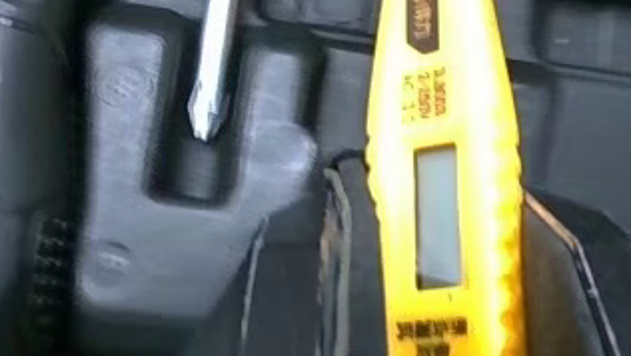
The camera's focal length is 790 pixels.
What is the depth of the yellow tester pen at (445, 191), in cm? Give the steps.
Real size ≈ 1.7 cm
Edge pixels: (372, 195), (520, 187)
Apparent size = √((520 − 372)² + (195 − 187)²) = 148 px
Depth = focal length × real size / apparent size = 790 × 1.7 / 148 = 9.1 cm
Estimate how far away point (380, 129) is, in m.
0.094
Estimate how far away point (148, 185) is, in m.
0.097
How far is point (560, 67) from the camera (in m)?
0.110
